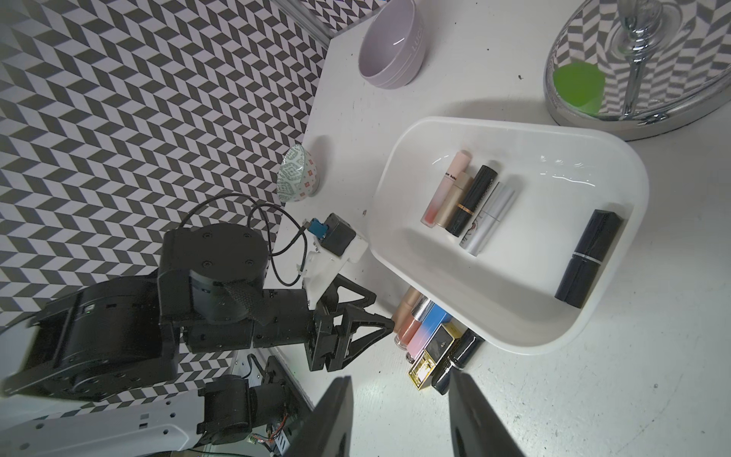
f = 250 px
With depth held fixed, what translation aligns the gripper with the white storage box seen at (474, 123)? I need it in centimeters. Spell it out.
Right: eight centimetres, up: seven centimetres.
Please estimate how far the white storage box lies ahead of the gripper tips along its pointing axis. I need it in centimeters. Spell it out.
Twenty-one centimetres.
